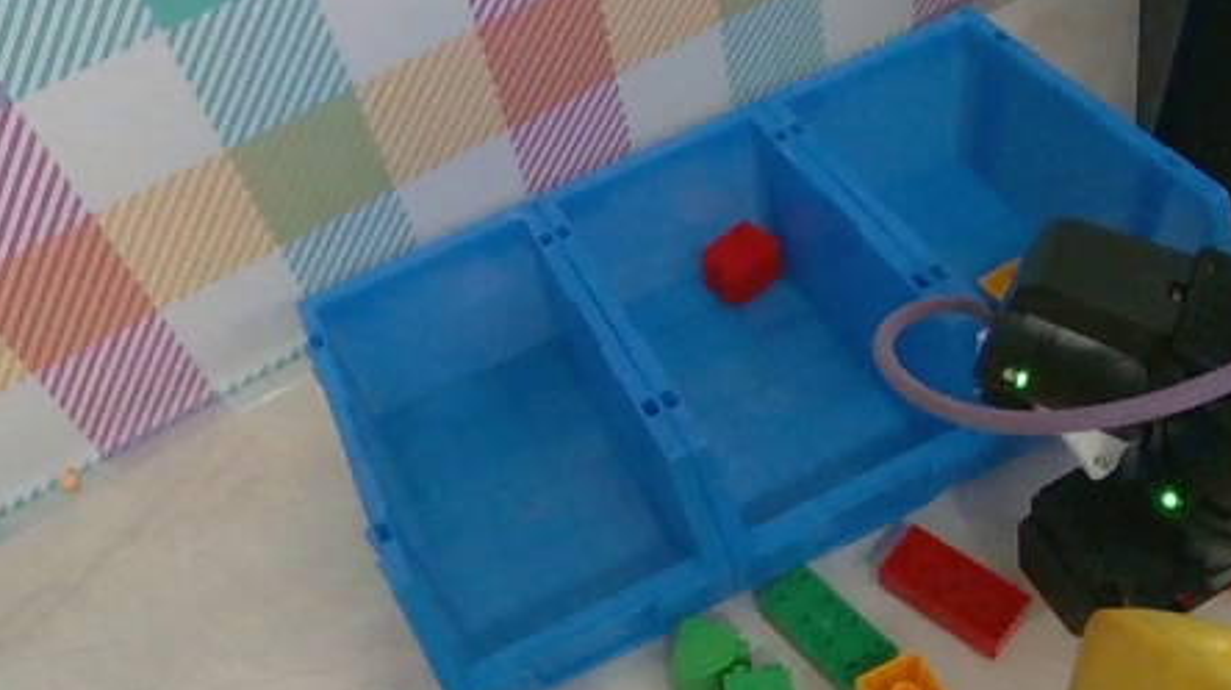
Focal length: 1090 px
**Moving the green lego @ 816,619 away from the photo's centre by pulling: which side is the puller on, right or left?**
Right.

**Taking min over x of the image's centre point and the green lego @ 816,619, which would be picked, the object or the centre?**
The centre.

